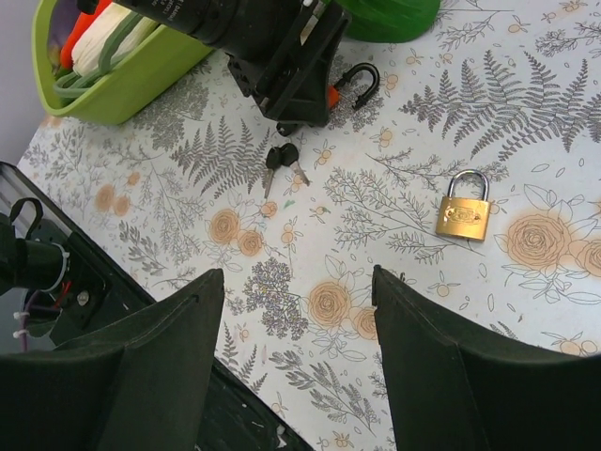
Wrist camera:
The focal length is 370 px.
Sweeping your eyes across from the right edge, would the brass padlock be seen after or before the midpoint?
before
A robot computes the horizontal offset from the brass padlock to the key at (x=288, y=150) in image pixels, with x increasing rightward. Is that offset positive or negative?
negative
